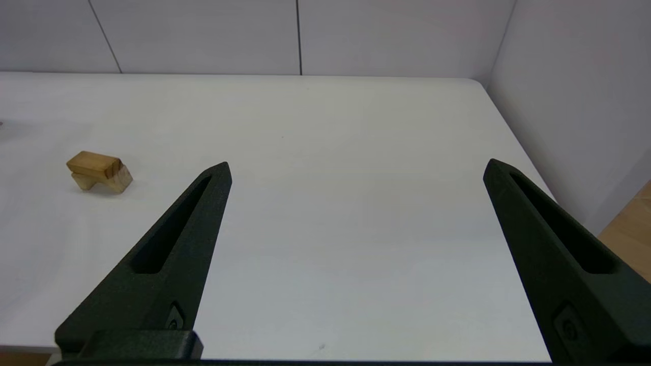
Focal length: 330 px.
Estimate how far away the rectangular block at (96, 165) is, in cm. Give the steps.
Actual size ≈ 6.2 cm
Endpoints: (70, 160), (118, 170)
Size in the image = √((118 - 70)² + (170 - 160)²) = 49 px
Distance = focal length × actual size / size in the image = 330 × 6.2 / 49 = 41.8 cm
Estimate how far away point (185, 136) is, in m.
0.537
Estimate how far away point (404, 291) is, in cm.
32.6
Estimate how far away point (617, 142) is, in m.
0.360
